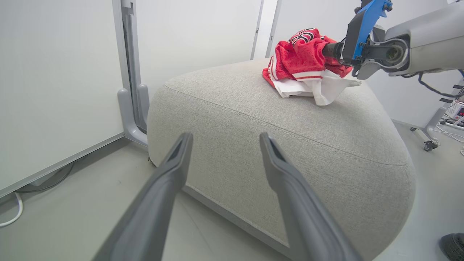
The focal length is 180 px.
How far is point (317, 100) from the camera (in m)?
0.318
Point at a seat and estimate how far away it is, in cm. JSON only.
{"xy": [253, 137], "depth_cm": 29.9}
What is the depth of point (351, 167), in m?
0.246
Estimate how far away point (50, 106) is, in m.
0.421
